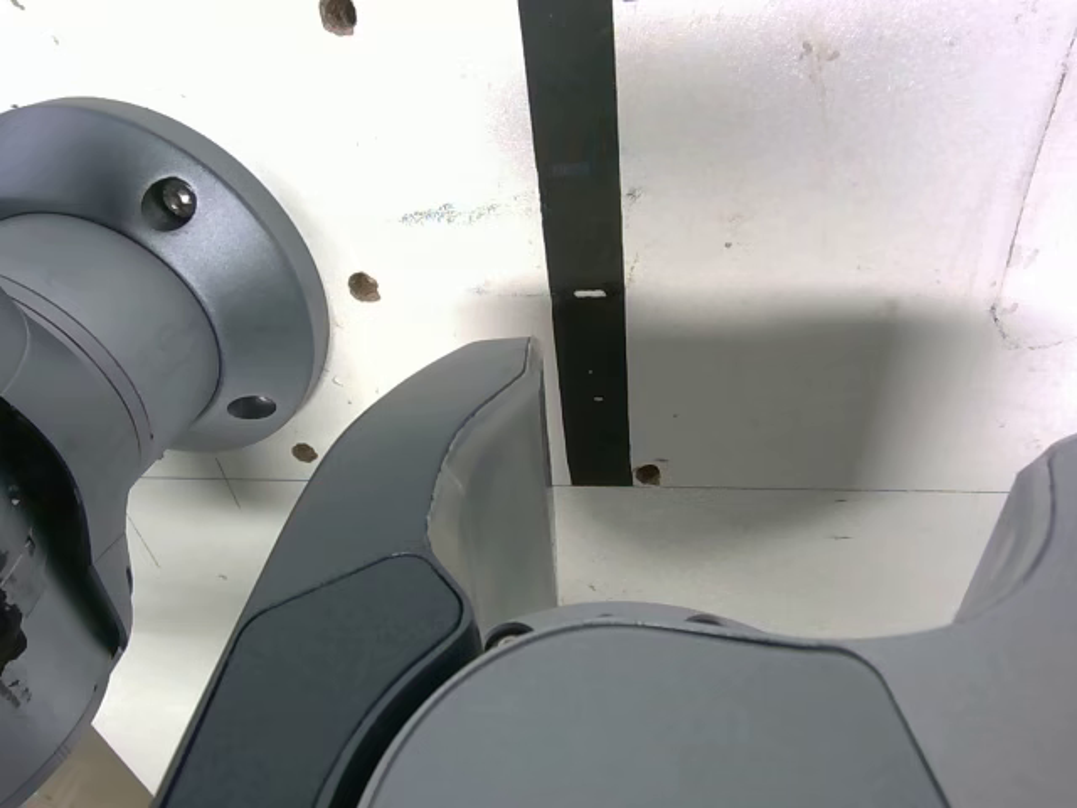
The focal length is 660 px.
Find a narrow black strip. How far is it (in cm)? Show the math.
Position in the image: (581, 253)
Endpoints: (544, 245), (621, 239)
Span in the image = sqrt((621 - 544)^2 + (245 - 239)^2) = 77 px
Real span ≈ 2.0 cm
Depth = focal length * real span / span in the image = 660 * 2.0 / 77 = 17.1 cm
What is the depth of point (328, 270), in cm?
18.2
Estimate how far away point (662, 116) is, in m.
0.149
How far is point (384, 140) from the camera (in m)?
0.160
